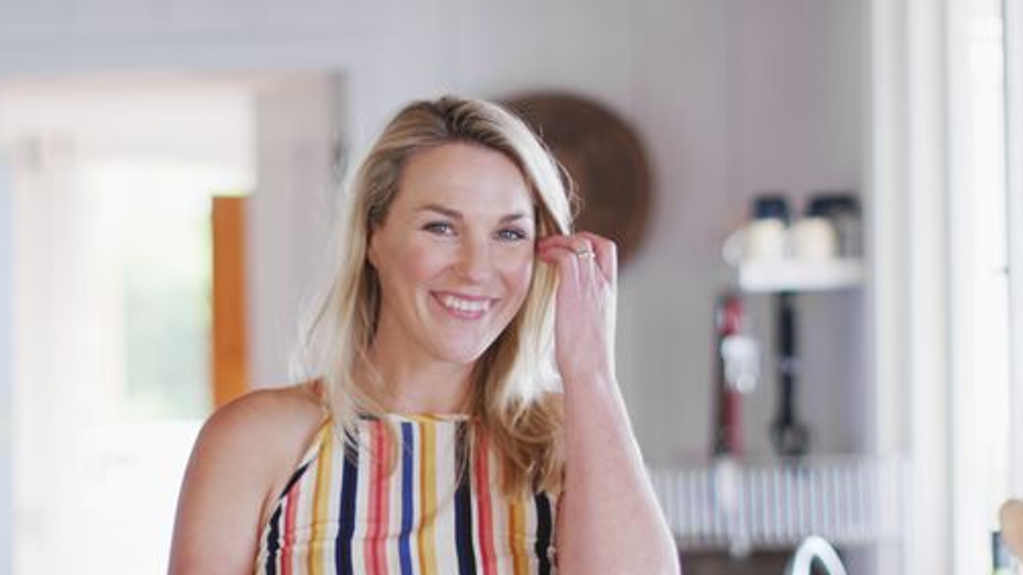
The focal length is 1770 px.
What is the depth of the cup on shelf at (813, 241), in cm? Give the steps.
Edge pixels: (789, 239), (837, 239)
Real size ≈ 9.7 cm
Size in the image = 837 - 789 = 48 px
Depth = focal length × real size / size in the image = 1770 × 9.7 / 48 = 357.7 cm
